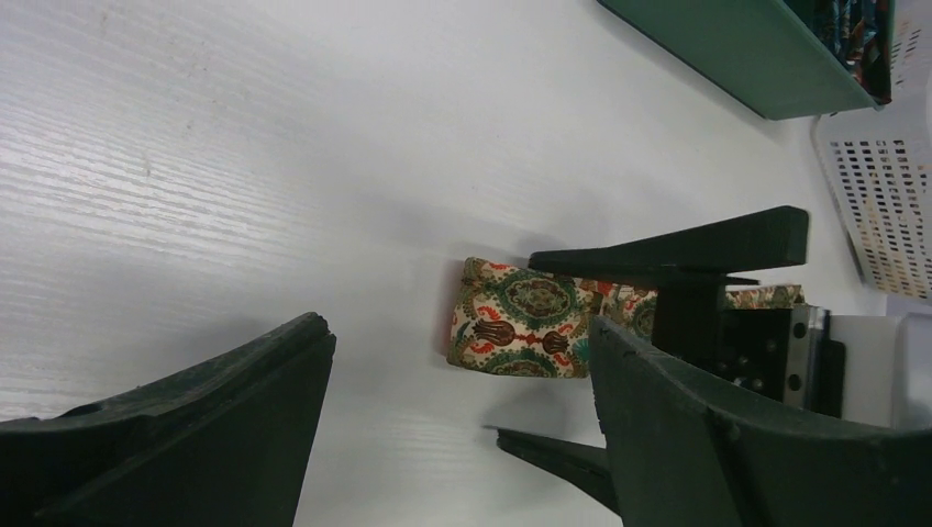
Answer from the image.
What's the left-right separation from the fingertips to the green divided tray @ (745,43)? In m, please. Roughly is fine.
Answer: 0.19 meters right
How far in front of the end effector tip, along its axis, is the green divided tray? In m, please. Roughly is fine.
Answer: approx. 0.24 meters
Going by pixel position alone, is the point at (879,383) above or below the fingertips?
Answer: below
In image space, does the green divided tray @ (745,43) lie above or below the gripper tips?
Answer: above
